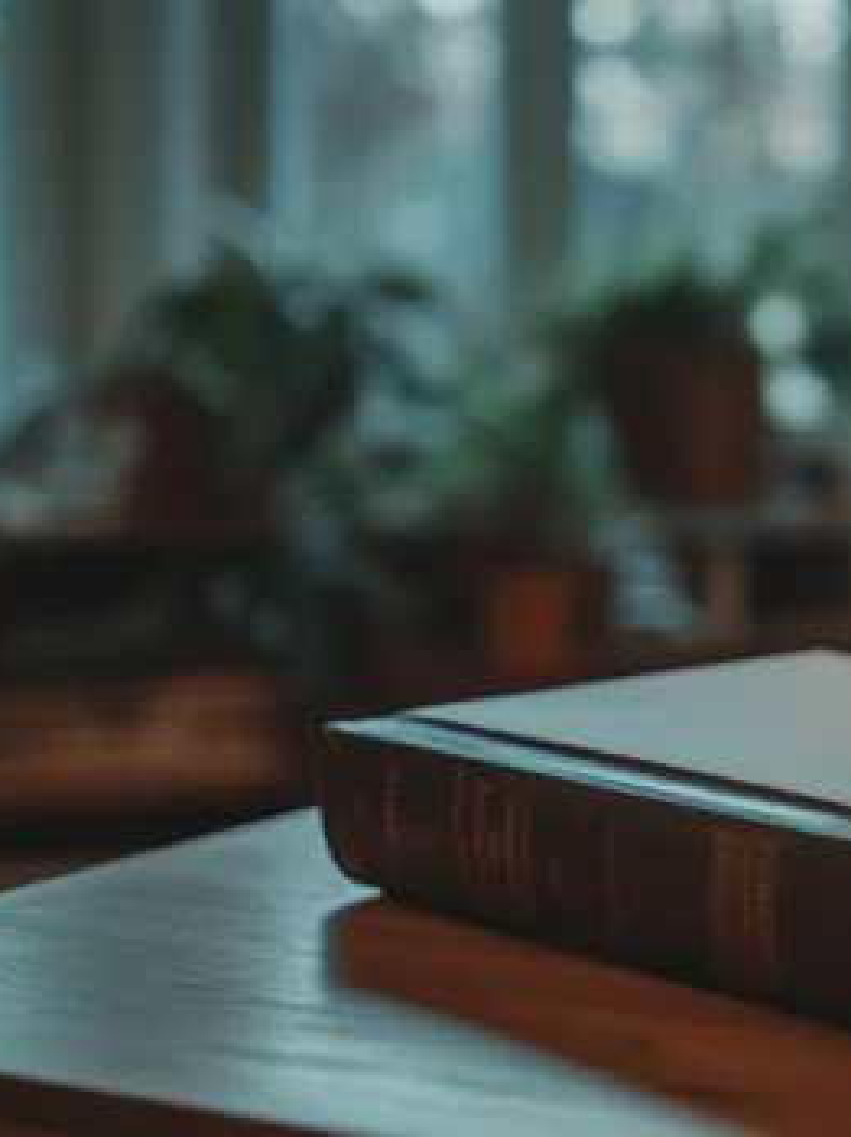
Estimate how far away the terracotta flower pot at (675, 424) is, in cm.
283.0
